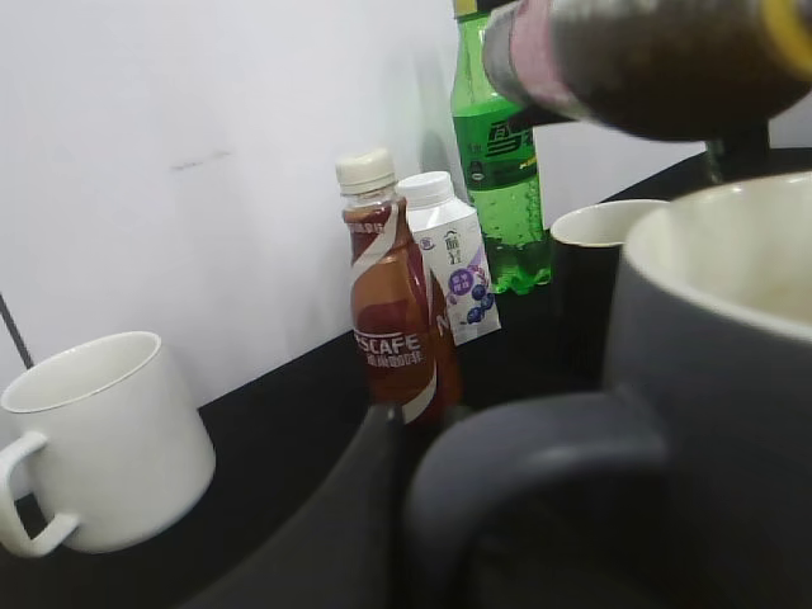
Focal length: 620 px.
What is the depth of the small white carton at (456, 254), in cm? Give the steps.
Real size ≈ 12.4 cm
Edges: (424, 173), (488, 333)
Size in pixels = √((488 − 424)² + (333 − 173)²) = 172 px
Distance from the camera = focal length × real size ÷ size in pixels = 620 × 12.4 ÷ 172 = 44.7 cm
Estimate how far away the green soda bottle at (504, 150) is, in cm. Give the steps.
Real size ≈ 5.7 cm
Edges: (460, 159), (535, 144)
Size in pixels = √((535 − 460)² + (159 − 144)²) = 76 px
Distance from the camera = focal length × real size ÷ size in pixels = 620 × 5.7 ÷ 76 = 46.5 cm
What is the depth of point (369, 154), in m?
0.329
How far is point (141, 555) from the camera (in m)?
0.309
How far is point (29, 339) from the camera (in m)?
0.378
